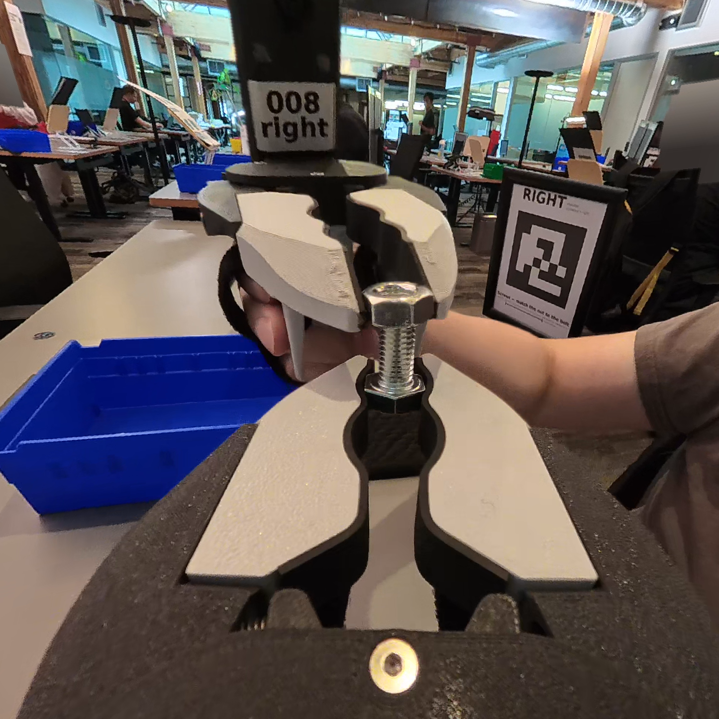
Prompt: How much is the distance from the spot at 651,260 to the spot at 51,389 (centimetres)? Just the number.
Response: 176.8

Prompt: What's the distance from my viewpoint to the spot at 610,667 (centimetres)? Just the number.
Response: 4.7

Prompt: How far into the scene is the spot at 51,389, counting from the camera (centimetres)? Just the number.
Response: 49.6

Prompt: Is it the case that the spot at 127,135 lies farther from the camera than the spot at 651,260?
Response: yep

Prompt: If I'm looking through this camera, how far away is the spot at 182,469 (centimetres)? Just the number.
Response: 42.9

